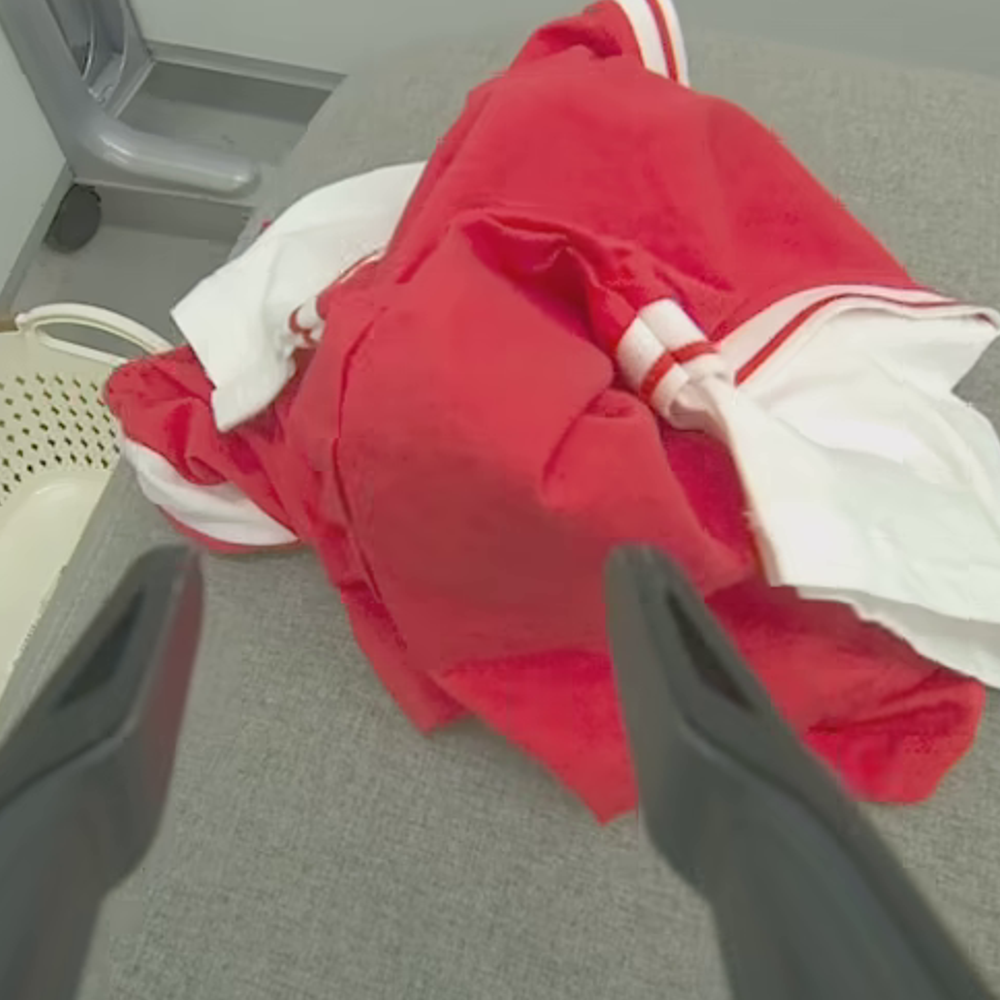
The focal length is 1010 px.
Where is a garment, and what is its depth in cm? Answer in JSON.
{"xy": [552, 370], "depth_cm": 18.3}
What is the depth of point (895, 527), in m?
0.222
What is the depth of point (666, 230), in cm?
24.8
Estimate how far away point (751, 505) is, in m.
0.206
